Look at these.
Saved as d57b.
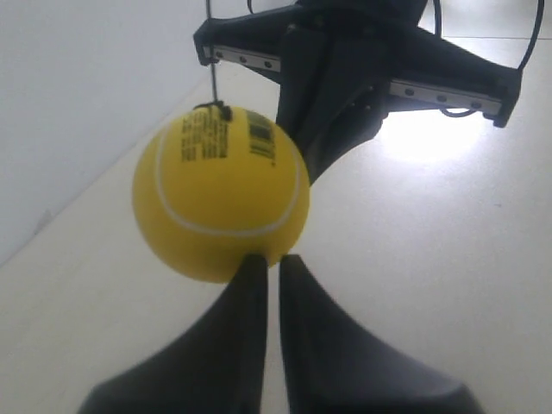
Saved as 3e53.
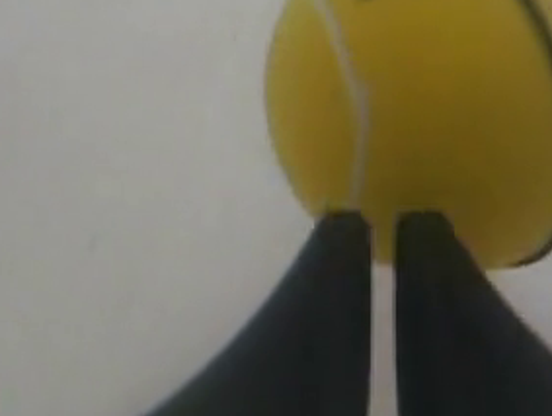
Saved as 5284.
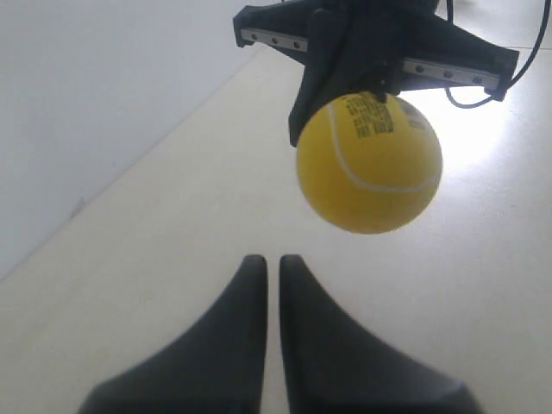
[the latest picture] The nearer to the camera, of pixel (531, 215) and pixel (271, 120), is pixel (531, 215).
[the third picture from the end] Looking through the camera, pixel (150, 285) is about 30.1 centimetres away.
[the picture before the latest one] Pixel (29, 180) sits 32.2 centimetres from the camera.
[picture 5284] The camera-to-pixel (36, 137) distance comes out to 33.5 centimetres.
